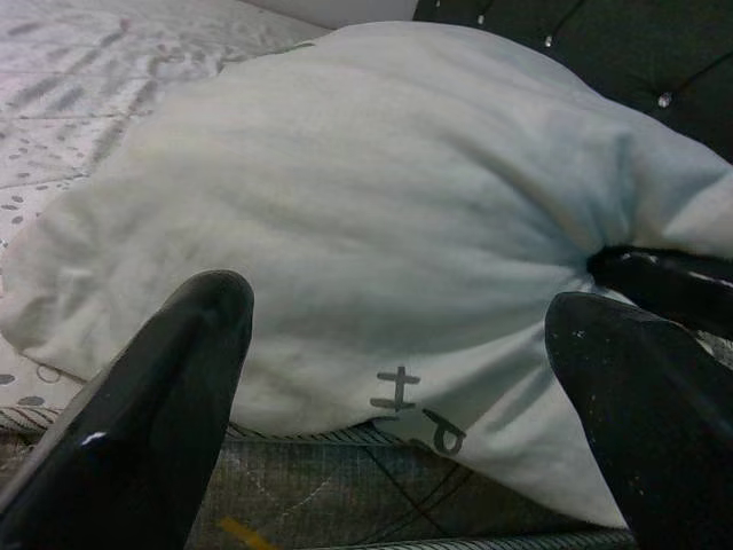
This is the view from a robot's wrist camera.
Question: I'd like the distance from the camera to the spot at pixel <661, 21>. Give it in millimeters.
Answer: 593 mm.

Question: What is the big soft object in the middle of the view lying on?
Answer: The pillow is lying on a mattress.

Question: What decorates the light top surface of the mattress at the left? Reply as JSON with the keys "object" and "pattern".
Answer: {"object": "mattress top", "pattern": "grey spots"}

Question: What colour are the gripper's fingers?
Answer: Black

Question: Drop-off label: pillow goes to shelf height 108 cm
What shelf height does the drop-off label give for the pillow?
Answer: The label gives a shelf height of 108 cm.

